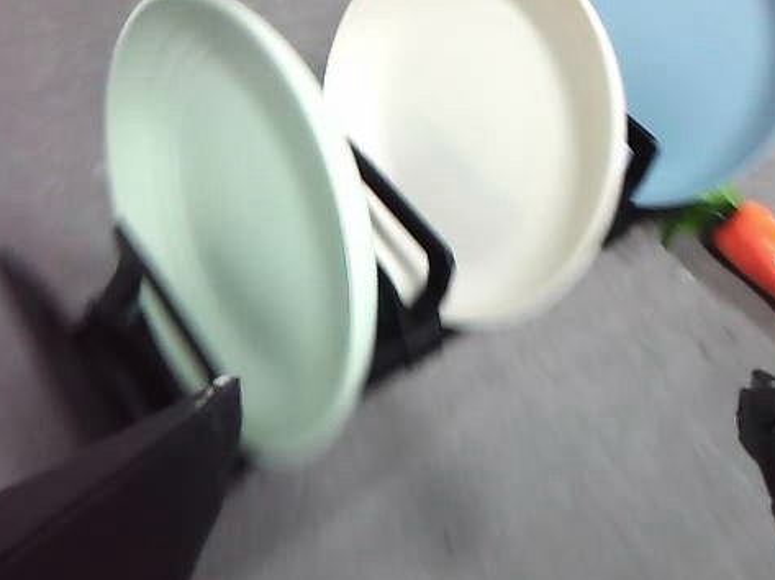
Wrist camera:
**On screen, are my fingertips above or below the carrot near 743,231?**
Below.

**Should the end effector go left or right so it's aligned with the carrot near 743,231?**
Right.

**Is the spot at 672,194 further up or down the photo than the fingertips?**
Up.

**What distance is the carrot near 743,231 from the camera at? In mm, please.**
484 millimetres.

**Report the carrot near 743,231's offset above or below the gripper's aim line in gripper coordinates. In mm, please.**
Down by 87 millimetres.

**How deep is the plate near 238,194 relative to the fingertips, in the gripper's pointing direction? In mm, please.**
219 millimetres.

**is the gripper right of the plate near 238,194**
Yes.

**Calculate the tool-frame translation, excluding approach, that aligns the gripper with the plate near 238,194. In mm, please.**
Left by 120 millimetres and down by 26 millimetres.

